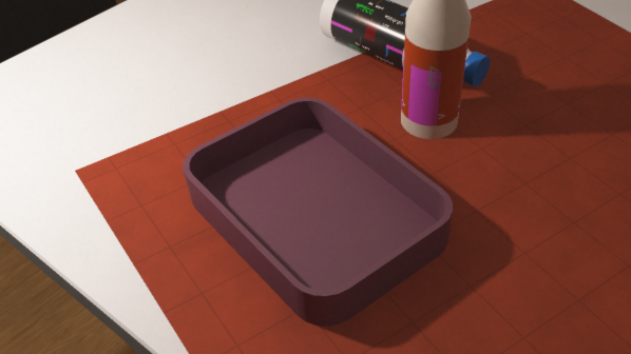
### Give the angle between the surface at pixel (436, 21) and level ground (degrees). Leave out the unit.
67

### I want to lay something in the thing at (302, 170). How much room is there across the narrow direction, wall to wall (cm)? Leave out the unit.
13

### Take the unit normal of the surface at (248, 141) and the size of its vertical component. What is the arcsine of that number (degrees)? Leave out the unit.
0

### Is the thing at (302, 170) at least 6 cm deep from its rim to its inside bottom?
No.

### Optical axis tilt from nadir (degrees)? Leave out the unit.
46

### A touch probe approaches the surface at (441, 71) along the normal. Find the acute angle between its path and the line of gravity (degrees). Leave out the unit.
90

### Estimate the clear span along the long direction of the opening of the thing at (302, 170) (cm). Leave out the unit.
18

